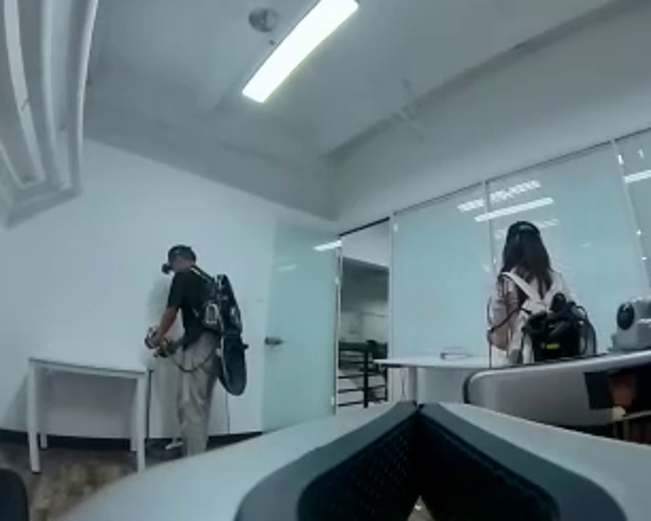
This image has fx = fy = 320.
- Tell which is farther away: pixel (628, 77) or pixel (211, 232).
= pixel (211, 232)
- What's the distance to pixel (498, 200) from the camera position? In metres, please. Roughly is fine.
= 2.3
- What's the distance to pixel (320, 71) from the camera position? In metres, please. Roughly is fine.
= 2.8
